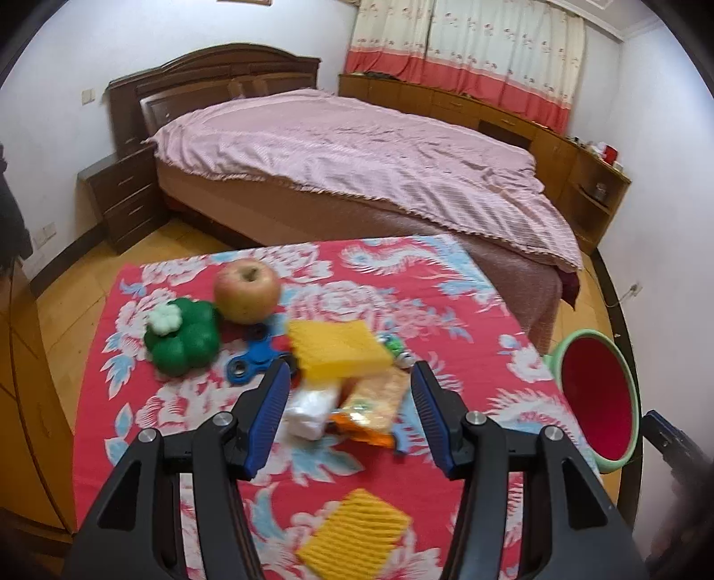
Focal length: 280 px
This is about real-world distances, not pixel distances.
- dist pixel (284,299) to pixel (136,325)? Round it.
- 8 inches
- From where this photo was taken, how far away is pixel (367,195)? Round it.
- 29 inches
- What depth does the camera see pixel (284,299) at? Round it.
- 13 inches
- Estimate the distance from the camera to pixel (207,153). Round it.
- 38 inches
- What is the depth value of pixel (551,319)? Round it.
- 26 inches
